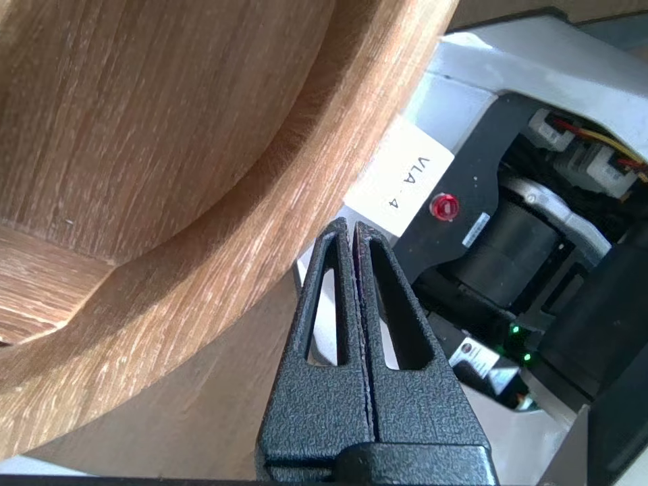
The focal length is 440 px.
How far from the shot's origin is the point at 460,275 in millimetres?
536

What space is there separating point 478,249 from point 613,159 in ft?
0.599

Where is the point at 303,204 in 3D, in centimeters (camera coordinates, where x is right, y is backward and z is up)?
(-0.5, -11.3, 1.0)

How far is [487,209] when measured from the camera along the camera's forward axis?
46.7cm

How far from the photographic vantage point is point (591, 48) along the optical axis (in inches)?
17.04

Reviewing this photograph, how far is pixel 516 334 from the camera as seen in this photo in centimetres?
55.5

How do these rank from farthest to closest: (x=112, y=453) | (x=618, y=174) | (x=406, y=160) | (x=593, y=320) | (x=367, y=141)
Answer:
(x=112, y=453), (x=618, y=174), (x=406, y=160), (x=593, y=320), (x=367, y=141)

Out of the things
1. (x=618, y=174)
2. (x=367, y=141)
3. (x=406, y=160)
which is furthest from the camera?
(x=618, y=174)

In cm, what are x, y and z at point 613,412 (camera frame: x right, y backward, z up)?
(15.0, -22.8, -8.8)

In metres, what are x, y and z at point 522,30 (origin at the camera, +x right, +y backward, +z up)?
(0.185, -0.416, 0.199)

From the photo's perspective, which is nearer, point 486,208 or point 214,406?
point 486,208

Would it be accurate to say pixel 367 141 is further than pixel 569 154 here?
No

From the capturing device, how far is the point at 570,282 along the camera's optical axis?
52.2 centimetres

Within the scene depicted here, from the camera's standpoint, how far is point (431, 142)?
1.406 ft

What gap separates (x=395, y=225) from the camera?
0.453m

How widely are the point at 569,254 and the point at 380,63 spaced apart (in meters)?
0.495

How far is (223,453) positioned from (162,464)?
109mm

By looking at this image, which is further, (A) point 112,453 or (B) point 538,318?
(A) point 112,453

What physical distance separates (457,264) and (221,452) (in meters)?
0.560

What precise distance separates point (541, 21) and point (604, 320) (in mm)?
295

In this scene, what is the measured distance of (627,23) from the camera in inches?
17.61

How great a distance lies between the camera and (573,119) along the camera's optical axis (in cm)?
49.0

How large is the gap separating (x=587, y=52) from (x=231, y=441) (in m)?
0.778
